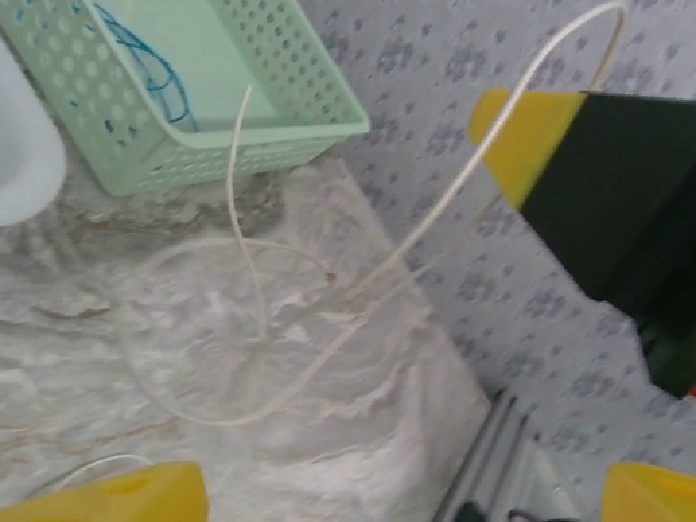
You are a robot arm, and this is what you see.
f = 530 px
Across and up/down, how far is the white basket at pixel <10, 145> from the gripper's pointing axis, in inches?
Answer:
It's 5.9in left and 1.4in up.
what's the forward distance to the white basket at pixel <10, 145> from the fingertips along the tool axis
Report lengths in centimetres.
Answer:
I'd say 13.5cm.
